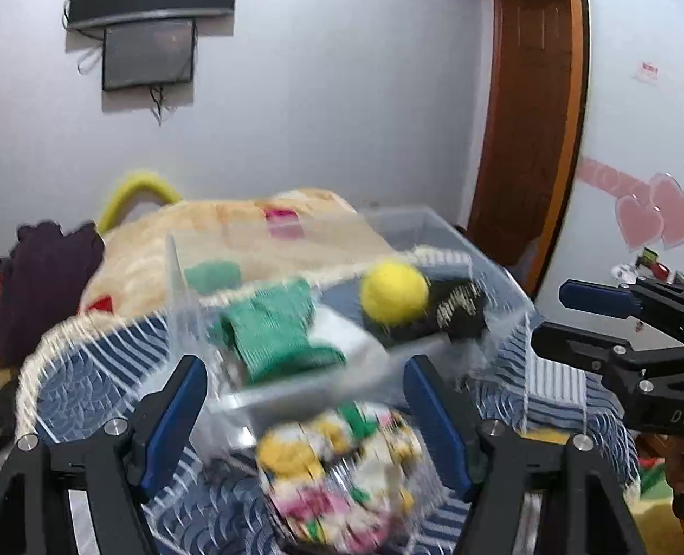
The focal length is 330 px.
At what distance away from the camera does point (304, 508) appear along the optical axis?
12.6 centimetres

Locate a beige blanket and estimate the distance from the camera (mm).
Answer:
[208, 233], 252 mm

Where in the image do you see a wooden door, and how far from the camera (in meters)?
(527,115), 1.706 meters

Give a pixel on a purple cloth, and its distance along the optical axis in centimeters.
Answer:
(46,281), 47.3 centimeters

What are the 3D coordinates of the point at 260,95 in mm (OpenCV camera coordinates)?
(-359, -846, 1346)

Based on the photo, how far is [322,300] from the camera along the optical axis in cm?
31.1

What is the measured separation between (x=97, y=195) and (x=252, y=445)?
4.907 ft

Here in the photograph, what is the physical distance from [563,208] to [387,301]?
1.318 m

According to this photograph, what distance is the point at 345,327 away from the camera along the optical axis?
0.242 metres

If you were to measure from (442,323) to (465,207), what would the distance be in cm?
242.0

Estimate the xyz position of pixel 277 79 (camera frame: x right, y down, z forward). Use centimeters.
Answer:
(-28.2, -93.2, 134.5)

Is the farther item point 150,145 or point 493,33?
point 493,33

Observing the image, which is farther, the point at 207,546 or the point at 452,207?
the point at 452,207

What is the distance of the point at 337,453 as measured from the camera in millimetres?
154

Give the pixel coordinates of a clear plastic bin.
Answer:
(440, 229)

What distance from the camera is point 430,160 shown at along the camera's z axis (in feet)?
6.739

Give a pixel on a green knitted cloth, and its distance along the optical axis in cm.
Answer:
(273,330), 19.0 cm

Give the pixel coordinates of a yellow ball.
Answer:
[394, 290]

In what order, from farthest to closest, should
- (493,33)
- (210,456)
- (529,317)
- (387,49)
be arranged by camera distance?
(493,33) → (387,49) → (529,317) → (210,456)

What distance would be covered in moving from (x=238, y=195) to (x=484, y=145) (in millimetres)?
1704

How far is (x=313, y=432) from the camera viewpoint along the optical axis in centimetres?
15.9

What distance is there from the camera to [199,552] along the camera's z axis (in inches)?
5.11

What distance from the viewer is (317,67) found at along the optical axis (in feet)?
4.606
